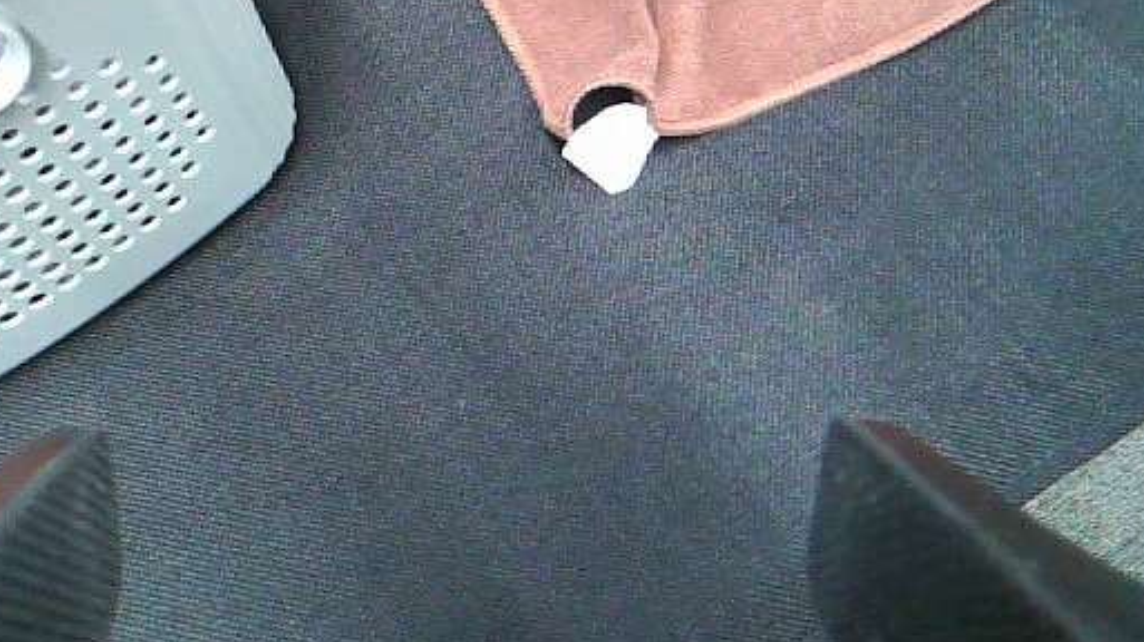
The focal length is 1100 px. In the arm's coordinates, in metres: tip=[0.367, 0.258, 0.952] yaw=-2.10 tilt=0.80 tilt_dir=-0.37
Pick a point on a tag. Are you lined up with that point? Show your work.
Tag: pixel (605, 148)
Spot straight below the gripper: (561, 635)
Error right in the picture: about 0.019 m
Error up in the picture: about 0.154 m
Picture right, in the arm's axes = (cos(yaw), sin(yaw)) = (cos(-2.10), sin(-2.10)) = (-0.505, -0.863)
Picture up, in the arm's axes = (-sin(yaw), cos(yaw)) = (0.863, -0.505)
Move = error right * picture right + error up * picture up = 0.019 * (-0.505, -0.863) + 0.154 * (0.863, -0.505) = (0.123, -0.094) m
New position = tip + move = (0.367, 0.258) + (0.123, -0.094) = (0.490, 0.164) m
Length of the move = sqrt(0.123^2 + (-0.094)^2) = 0.155 m
Lined up (within 0.02 m)? 0.155 >= 0.02, so no
